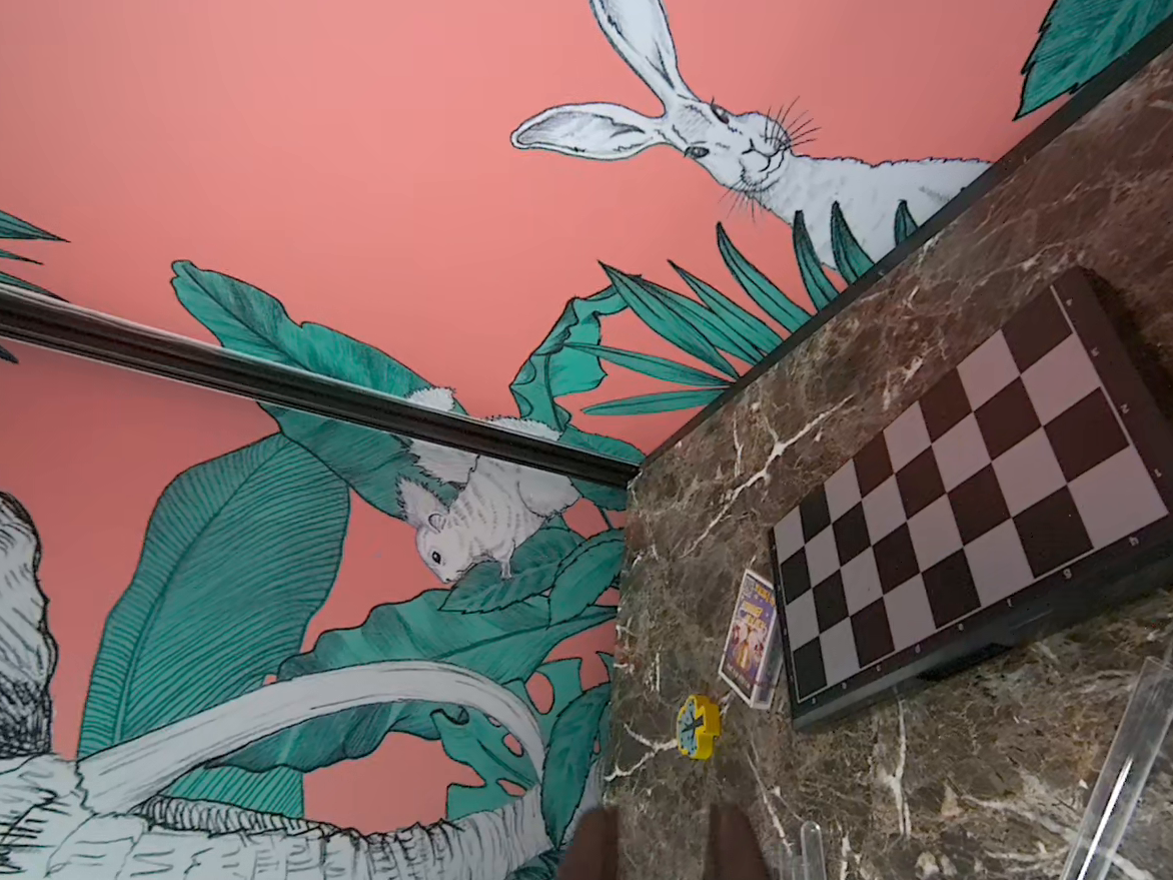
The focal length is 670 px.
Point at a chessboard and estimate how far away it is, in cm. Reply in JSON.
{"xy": [1026, 503], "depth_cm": 33.4}
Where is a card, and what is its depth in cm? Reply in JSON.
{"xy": [746, 669], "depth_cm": 53.9}
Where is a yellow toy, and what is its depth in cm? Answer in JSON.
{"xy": [700, 724], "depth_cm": 59.1}
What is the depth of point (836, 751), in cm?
45.6
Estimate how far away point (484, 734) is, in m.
0.789
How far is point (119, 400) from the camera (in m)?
0.742
